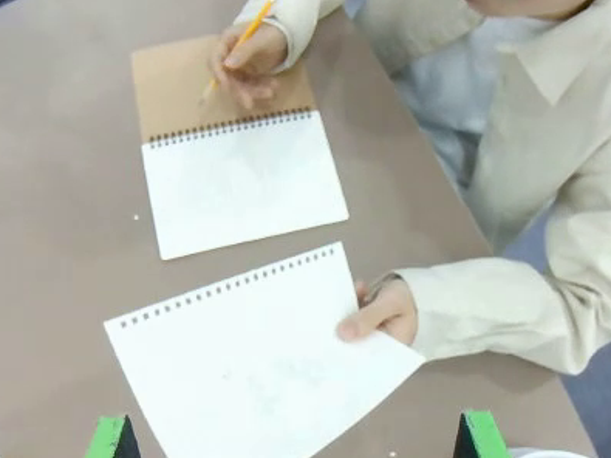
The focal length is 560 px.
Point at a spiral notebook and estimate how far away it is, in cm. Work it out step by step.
Position in the image: (232, 177)
Edges: (143, 157), (321, 117)
Apparent size = √((321 - 143)² + (157 - 117)²) = 182 px
True size ≈ 21.0 cm
Distance from the camera = focal length × true size / apparent size = 560 × 21.0 / 182 = 64.6 cm
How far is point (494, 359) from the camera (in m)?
0.604
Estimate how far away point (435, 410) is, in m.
0.583
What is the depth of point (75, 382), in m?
0.534
